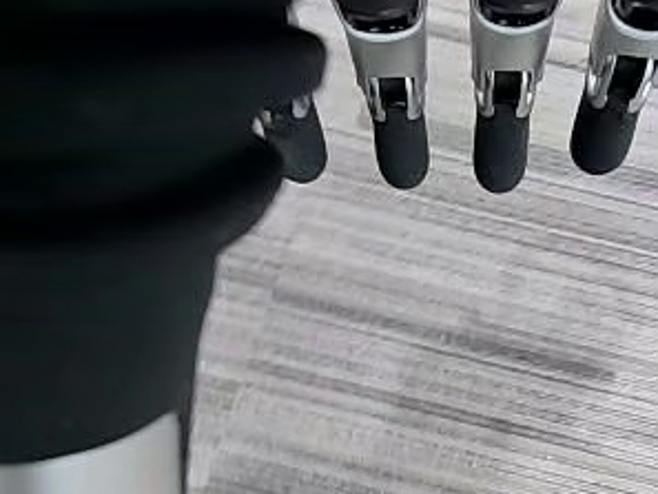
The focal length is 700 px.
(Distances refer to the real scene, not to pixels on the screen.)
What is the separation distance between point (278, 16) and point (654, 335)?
0.60m

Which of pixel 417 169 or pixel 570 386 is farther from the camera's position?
pixel 570 386

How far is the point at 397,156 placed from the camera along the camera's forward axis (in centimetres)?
20.7

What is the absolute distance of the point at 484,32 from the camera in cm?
16.7

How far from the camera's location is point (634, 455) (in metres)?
0.54

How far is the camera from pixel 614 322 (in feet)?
1.92

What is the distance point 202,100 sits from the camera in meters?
0.05

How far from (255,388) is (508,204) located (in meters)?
0.28

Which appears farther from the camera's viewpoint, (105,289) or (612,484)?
(612,484)

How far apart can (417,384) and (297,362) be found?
4.18 inches

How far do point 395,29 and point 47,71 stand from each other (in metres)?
0.11

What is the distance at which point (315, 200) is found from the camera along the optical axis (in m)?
0.67

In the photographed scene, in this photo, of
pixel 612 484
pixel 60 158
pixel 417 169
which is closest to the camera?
pixel 60 158

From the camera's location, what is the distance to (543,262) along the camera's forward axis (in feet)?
2.01

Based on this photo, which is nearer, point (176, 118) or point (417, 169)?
point (176, 118)

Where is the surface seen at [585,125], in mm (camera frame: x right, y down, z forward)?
(68, -33, 183)

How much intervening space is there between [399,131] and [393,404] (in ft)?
1.39

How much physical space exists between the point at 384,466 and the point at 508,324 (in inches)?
6.47

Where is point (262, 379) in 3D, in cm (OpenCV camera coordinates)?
(-5.7, 11.6, 60.9)

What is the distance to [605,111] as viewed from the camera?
17.2cm

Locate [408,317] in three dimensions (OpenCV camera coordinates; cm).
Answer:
(7.0, 6.3, 61.0)

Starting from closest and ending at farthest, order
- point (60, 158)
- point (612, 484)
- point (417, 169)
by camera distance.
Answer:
point (60, 158)
point (417, 169)
point (612, 484)

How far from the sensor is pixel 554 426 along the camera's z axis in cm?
55.5
